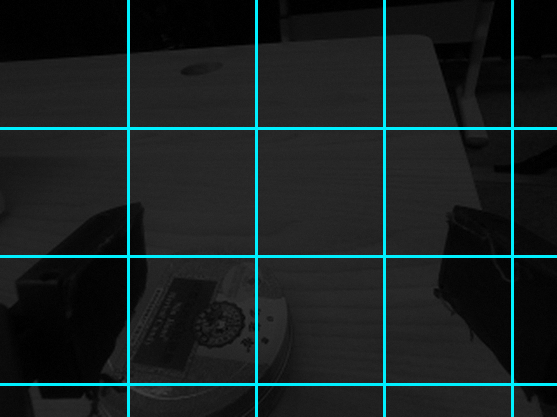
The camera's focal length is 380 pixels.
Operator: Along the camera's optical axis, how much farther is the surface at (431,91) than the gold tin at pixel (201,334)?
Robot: Depth difference is 19.0 centimetres.
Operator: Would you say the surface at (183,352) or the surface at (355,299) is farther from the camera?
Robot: It's the surface at (355,299).
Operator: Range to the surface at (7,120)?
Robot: Close to 36.7 centimetres.
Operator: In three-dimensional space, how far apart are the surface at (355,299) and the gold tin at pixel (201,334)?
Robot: Approximately 6.7 centimetres.
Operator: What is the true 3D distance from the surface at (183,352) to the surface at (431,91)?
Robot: 28.6 centimetres
